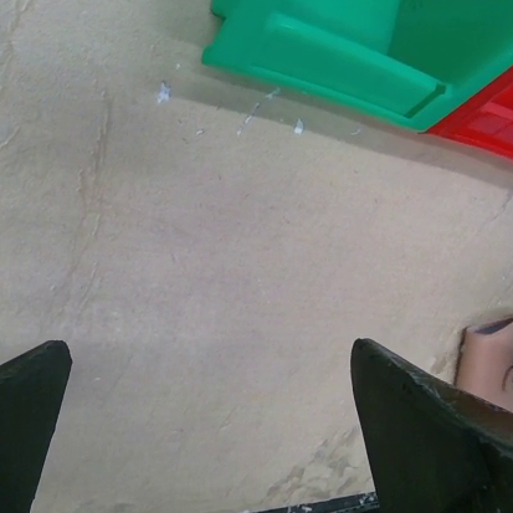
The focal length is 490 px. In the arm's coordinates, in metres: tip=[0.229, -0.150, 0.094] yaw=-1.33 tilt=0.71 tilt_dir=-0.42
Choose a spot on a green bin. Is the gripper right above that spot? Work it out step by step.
Green bin: at (398, 44)
Where the gripper would land: (127, 277)
Offset right in the picture ≈ 0.141 m
Offset up in the picture ≈ 0.106 m
Picture right, in the arm's axes = (cos(yaw), sin(yaw)) = (cos(-1.33), sin(-1.33)) = (0.238, -0.971)
Picture up, in the arm's axes = (-sin(yaw), cos(yaw)) = (0.971, 0.238)
Move = offset right × picture right + offset up × picture up = 0.141 × (0.238, -0.971) + 0.106 × (0.971, 0.238) = (0.136, -0.112) m
New position = tip + move = (0.229, -0.150) + (0.136, -0.112) = (0.365, -0.262) m
Distance to move = √(0.136² + (-0.112)²) = 0.176 m
Lined up (within 0.02 m)? 0.176 ≥ 0.02, so no
